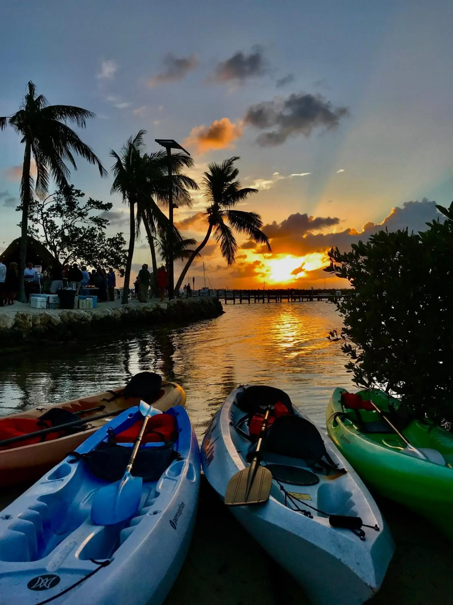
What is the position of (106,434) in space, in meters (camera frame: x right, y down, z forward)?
(-1.14, 1.25, 4.21)

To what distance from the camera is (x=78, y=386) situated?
9352 millimetres

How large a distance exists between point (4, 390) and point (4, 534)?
730 centimetres

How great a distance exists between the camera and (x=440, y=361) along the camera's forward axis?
13.7 feet

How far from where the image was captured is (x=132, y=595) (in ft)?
7.09

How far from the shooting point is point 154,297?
32.9 m

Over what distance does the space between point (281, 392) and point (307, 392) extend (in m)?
3.45

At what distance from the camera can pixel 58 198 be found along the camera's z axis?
25844 mm

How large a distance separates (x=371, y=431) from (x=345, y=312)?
1.35 metres

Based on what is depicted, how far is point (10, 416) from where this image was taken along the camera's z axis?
4949 mm

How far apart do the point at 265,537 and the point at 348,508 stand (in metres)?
0.64

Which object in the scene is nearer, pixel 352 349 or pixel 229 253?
pixel 352 349

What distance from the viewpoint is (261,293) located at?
240ft

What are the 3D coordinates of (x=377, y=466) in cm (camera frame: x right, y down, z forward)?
(123, 132, 360)

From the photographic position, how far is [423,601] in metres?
2.66

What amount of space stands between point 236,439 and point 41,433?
187 cm

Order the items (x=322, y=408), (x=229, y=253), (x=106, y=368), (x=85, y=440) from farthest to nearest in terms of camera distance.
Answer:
(x=229, y=253) > (x=106, y=368) > (x=322, y=408) > (x=85, y=440)

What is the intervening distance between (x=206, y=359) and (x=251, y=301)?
5886cm

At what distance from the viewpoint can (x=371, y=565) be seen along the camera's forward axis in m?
2.36

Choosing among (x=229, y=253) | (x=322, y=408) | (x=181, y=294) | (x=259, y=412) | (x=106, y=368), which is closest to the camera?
(x=259, y=412)

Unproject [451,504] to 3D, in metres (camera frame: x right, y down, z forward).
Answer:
(1.54, 1.39, 3.04)

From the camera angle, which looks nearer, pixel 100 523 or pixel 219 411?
pixel 100 523

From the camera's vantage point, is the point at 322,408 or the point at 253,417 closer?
the point at 253,417
